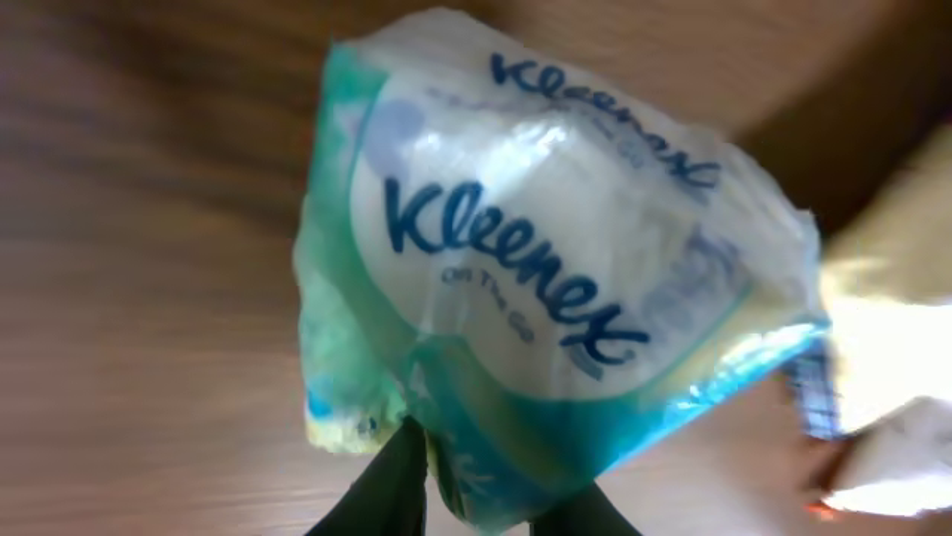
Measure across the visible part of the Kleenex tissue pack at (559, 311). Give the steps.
Actual size ≈ 6.9 cm
Opposite edges: (308, 189), (728, 394)
Apparent size = √((728 - 308)² + (394 - 189)²) = 467 px
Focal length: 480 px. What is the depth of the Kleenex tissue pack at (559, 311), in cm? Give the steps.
Distance = focal length · actual size / apparent size = 480 · 6.9 / 467 = 7.1 cm
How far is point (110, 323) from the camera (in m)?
0.08
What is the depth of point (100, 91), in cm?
6.3
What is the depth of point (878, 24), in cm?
10.9
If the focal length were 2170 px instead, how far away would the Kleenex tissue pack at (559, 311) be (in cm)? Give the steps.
Distance = focal length · actual size / apparent size = 2170 · 6.9 / 467 = 32.1 cm
